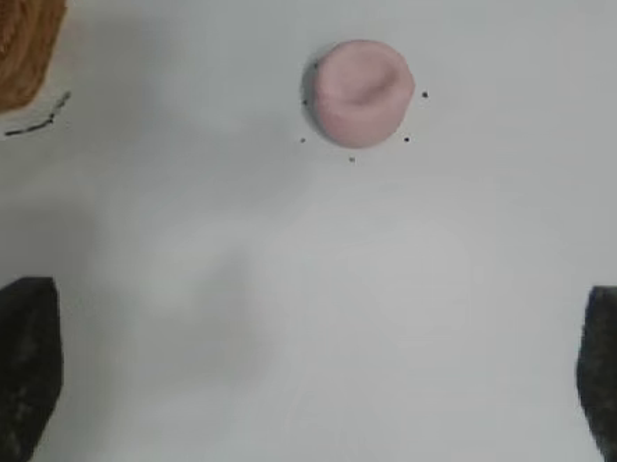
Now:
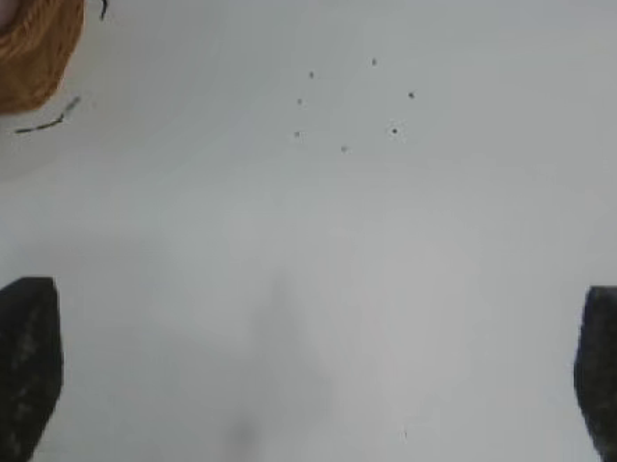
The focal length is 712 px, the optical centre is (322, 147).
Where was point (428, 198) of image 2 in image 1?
[434, 219]
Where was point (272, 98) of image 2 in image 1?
[271, 94]
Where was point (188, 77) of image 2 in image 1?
[182, 66]
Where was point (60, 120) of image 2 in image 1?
[50, 120]
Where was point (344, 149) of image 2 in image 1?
[348, 159]
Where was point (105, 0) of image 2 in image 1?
out of view
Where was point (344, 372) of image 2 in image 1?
[347, 415]
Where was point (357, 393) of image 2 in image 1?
[359, 438]
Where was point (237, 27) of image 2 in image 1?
[232, 1]
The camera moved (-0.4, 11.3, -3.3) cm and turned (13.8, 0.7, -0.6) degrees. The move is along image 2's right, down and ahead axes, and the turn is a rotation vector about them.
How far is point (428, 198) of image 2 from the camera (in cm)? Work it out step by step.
Same point in image 1: (434, 219)
Lens distortion: small
With the camera's turn undone = (434, 219) rotated by (-13.8, -0.7, 0.6) degrees = (429, 401)
Parallax in y = 401 - 198 = 203 px
Pixels from centre = 401 - 147 = 254 px
Depth = (focal length * move down - pixels from centre * move ahead) / parallax = (712 * 11.3 - 254 * (-3.3)) / 203 = (8045.6 - (-838.2)) / 203 = 8883.8 / 203 = 43.8 cm
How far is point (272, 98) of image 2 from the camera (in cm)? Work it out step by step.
Same point in image 1: (271, 94)
Lens distortion: small
With the camera's turn undone = (271, 94) rotated by (-13.8, -0.7, 0.6) degrees = (261, 266)
Parallax in y = 266 - 98 = 168 px
Pixels from centre = 266 - 147 = 119 px
Depth = (focal length * move down - pixels from centre * move ahead) / parallax = (712 * 11.3 - 119 * (-3.3)) / 168 = (8045.6 - (-392.7)) / 168 = 8438.3 / 168 = 50.2 cm
